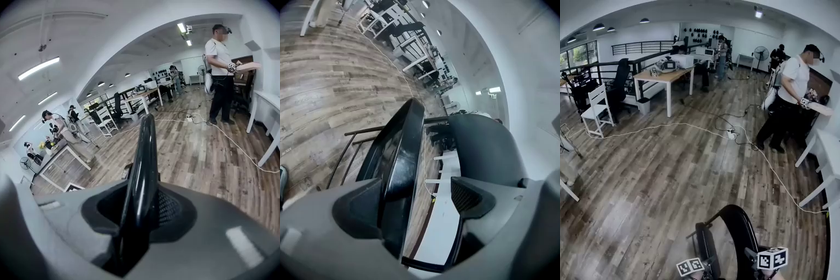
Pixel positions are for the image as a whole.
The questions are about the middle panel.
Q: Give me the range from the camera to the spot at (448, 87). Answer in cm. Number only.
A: 413.0
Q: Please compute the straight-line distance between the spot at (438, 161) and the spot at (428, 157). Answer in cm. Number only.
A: 72.4
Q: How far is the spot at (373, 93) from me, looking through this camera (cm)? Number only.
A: 90.0
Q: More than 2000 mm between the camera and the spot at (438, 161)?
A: yep
